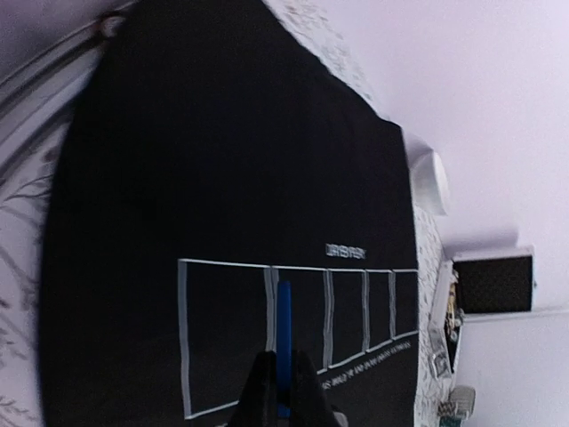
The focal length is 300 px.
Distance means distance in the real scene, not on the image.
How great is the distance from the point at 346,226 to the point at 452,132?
1.092 feet

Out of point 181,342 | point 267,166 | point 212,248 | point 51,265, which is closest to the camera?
point 51,265

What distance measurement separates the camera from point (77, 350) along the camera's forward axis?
10.8cm

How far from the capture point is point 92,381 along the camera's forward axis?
109 millimetres

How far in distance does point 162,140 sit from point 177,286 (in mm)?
83

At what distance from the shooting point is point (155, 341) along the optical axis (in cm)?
14.0

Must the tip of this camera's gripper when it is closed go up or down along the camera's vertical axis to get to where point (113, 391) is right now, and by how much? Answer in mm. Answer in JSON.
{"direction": "down", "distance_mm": 38}

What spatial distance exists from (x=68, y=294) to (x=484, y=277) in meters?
0.793

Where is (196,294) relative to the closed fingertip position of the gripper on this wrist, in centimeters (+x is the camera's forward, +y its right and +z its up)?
(7.3, -5.0, 0.3)

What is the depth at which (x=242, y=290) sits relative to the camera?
19.3cm

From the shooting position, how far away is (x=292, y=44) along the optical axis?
29.7 cm

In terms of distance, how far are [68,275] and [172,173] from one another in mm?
81

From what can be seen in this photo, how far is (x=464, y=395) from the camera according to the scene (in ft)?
2.113

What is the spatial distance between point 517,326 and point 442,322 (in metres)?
0.614

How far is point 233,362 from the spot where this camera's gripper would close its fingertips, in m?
0.100

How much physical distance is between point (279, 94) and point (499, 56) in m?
0.372

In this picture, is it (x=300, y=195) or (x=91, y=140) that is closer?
(x=91, y=140)

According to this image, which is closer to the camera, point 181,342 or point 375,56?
point 181,342

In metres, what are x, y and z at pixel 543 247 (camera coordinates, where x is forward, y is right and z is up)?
(0.579, 0.678, -0.096)

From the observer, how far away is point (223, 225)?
0.625 ft

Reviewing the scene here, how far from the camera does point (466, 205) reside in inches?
23.21

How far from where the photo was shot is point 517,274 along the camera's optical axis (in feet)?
1.822

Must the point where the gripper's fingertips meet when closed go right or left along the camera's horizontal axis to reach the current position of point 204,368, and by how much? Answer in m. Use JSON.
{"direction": "left", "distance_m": 0.047}

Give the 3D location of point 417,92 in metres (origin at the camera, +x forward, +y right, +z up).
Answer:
(0.451, 0.228, 0.198)

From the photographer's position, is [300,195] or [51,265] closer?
[51,265]

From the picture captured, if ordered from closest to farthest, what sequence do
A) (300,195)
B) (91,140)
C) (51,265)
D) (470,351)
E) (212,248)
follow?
1. (51,265)
2. (91,140)
3. (212,248)
4. (300,195)
5. (470,351)

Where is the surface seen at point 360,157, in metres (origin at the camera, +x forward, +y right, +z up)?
(0.366, 0.098, 0.067)
